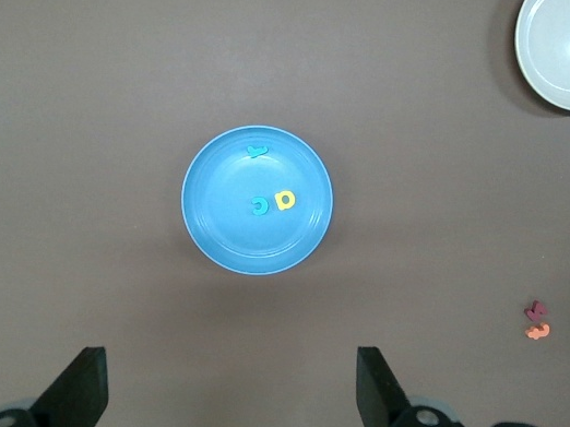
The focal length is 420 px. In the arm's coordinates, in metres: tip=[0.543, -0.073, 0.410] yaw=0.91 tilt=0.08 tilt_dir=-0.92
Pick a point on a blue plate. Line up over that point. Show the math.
Blue plate: pixel (258, 199)
Spot straight below the gripper: (258, 193)
Offset right in the picture ~ 0.000 m
Offset up in the picture ~ -0.008 m
Picture right, in the arm's axes = (cos(yaw), sin(yaw)) = (cos(0.91), sin(0.91)) = (0.614, 0.790)
Picture up, in the arm's axes = (-sin(yaw), cos(yaw)) = (-0.790, 0.614)
Move = offset right * picture right + offset up * picture up = 0.000 * (0.614, 0.790) + (-0.008) * (-0.790, 0.614) = (0.006, -0.005) m
New position = tip + move = (0.543, -0.073) + (0.006, -0.005) = (0.549, -0.078) m
Length of the move = sqrt(0.006**2 + (-0.005)**2) = 0.008 m
Already lined up (within 0.02 m)? 0.008 < 0.02, so yes
